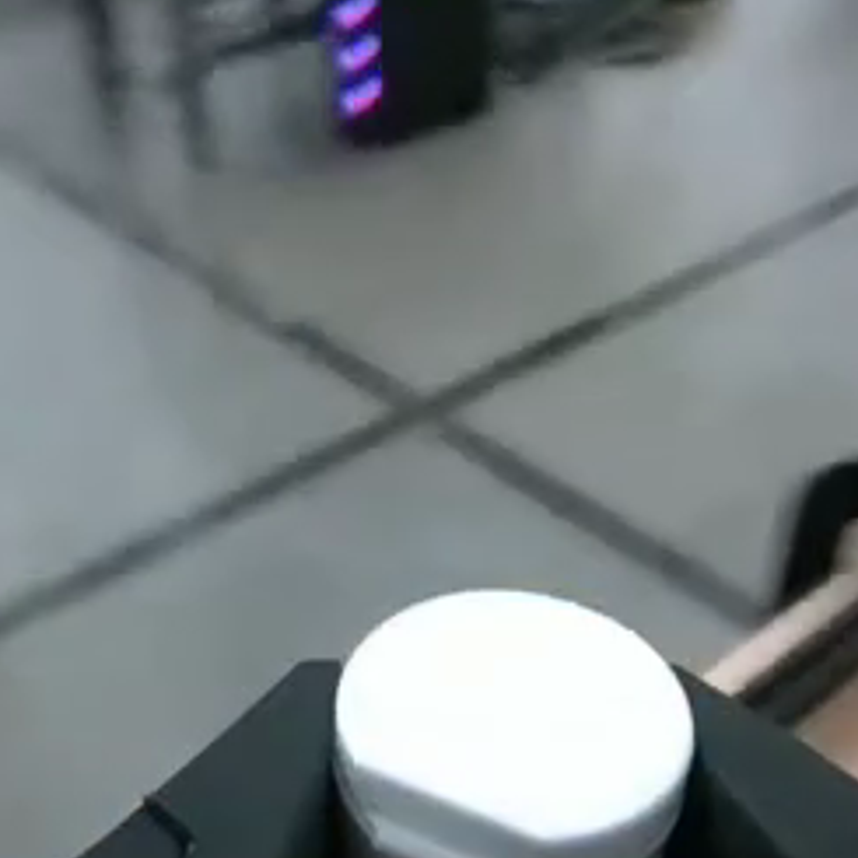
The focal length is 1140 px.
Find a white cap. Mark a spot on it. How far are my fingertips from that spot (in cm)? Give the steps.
Where the fingertips would meet: at (494, 739), depth ≈ 11.0 cm
White cap: at (509, 705), depth ≈ 8.9 cm
Forward = object depth − fingertip depth = 8.9 − 11.0 = -2.1 cm
Right of the fingertips ≈ -0.1 cm
Down from the fingertips ≈ -0.6 cm
Straight-line distance = √(forward² + right² + down²) = √((-2.1)² + (-0.1)² + (-0.6)²) = 2.2 cm
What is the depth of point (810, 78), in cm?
350.9
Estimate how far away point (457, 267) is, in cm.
271.2
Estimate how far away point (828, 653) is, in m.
0.476
